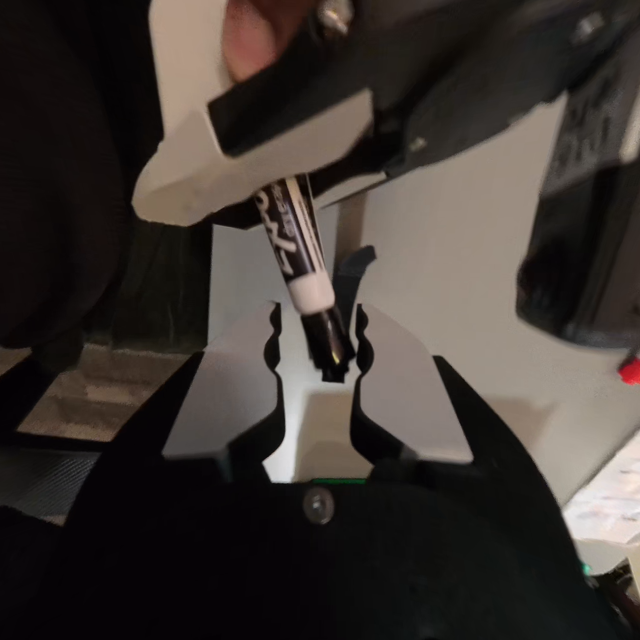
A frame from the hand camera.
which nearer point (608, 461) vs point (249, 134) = Point (249, 134).
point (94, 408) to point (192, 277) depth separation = 83.4cm.
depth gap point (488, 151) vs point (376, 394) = 11.5cm.
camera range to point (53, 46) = 14.9cm.
